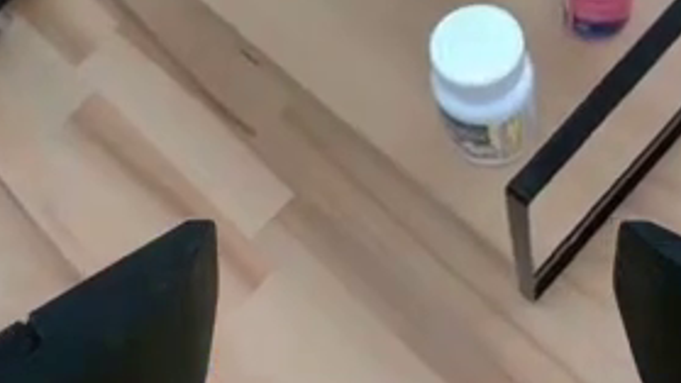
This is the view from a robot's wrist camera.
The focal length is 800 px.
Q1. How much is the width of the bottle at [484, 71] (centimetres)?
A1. About 4.8 centimeters

